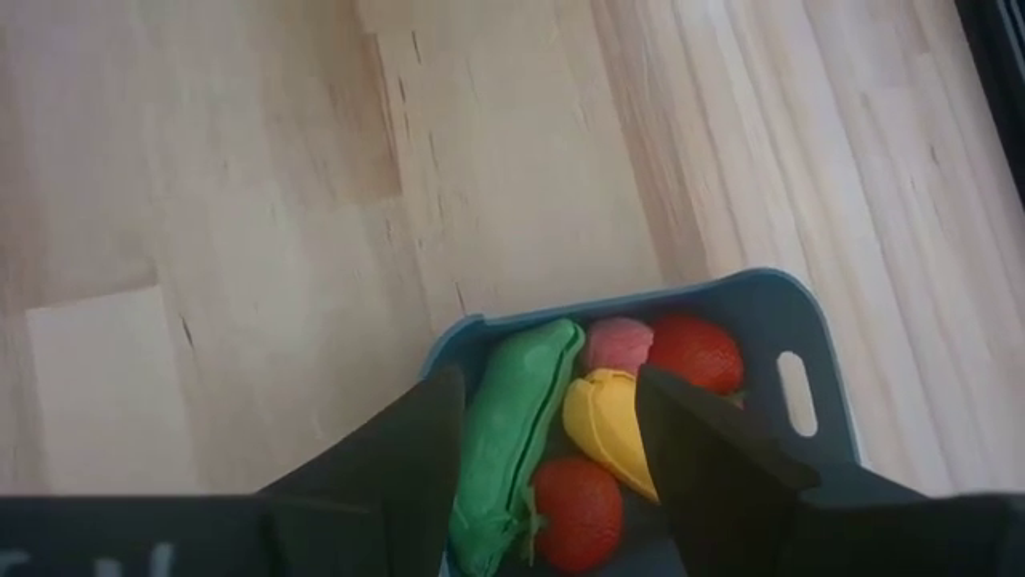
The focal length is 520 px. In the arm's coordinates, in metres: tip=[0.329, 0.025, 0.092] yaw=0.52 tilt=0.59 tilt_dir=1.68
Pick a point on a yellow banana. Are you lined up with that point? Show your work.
Yellow banana: at (606, 423)
Spot straight below the gripper: (483, 381)
Gap right in the image ~ 0.044 m
Gap up in the image ~ -0.015 m
Image right, in the arm's axes = (cos(yaw), sin(yaw)) = (cos(0.52), sin(0.52)) = (0.868, 0.497)
Image up, in the arm's axes = (-sin(yaw), cos(yaw)) = (-0.497, 0.868)
Move = gap right * image right + gap up * image up = 0.044 * (0.868, 0.497) + (-0.015) * (-0.497, 0.868) = (0.046, 0.009) m
Target = tip + move = (0.329, 0.025) + (0.046, 0.009) = (0.375, 0.034) m
Length of the move = sqrt(0.046**2 + 0.009**2) = 0.047 m
Lined up (within 0.02 m)? 0.047 >= 0.02, so no
